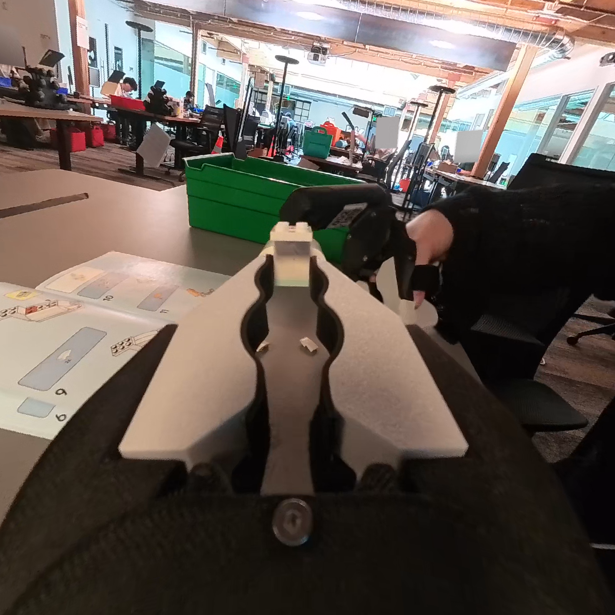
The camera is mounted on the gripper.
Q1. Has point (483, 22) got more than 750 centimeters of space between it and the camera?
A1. No.

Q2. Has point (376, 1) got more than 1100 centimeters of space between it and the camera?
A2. No.

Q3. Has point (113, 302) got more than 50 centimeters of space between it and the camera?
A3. No.

